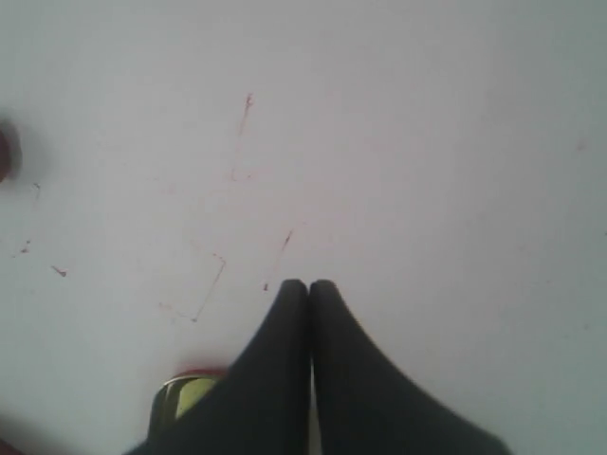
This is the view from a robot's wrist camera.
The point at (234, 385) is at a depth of 7.7 centimetres.
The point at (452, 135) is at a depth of 19.4 centimetres.
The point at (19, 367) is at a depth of 26.2 centimetres.
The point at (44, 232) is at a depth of 23.7 centimetres.
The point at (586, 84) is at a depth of 18.2 centimetres.
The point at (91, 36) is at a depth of 20.8 centimetres.
